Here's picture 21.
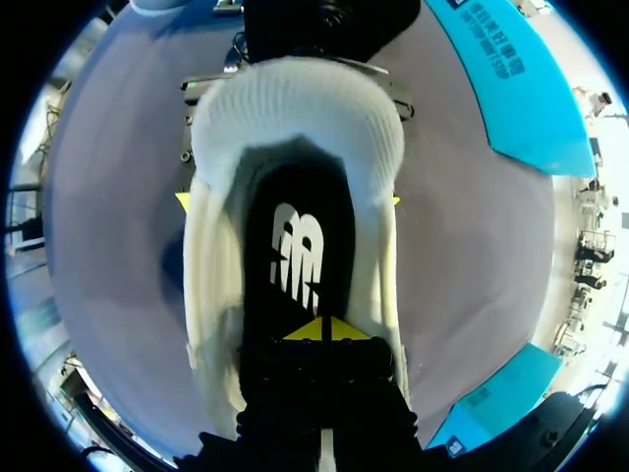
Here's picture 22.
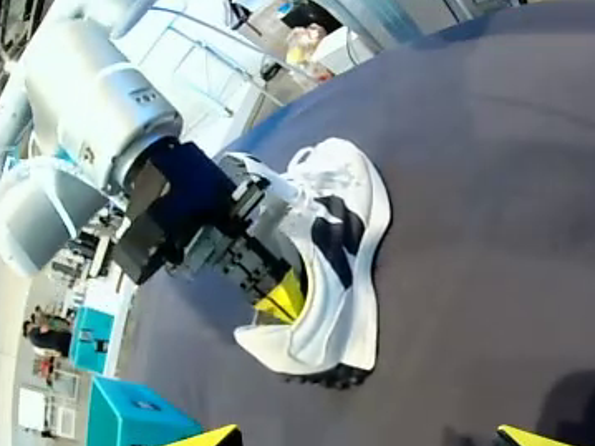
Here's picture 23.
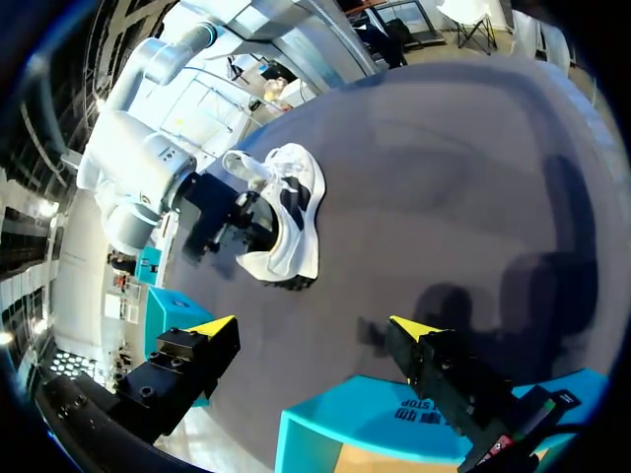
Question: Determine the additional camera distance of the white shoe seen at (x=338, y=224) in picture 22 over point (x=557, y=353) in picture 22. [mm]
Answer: 149 millimetres

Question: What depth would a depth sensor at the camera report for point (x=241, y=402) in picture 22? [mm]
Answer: 423 millimetres

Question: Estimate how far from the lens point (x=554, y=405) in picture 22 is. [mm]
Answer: 167 millimetres

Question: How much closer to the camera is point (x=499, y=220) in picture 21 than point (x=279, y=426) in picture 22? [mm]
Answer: 164 millimetres

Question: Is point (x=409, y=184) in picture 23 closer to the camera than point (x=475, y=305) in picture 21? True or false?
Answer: False

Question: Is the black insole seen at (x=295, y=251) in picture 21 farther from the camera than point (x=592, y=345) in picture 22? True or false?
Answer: False

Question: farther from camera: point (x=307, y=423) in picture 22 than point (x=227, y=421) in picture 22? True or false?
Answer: False

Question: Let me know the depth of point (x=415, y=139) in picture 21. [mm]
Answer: 152 millimetres

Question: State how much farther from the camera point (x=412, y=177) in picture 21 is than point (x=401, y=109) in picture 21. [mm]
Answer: 60 millimetres

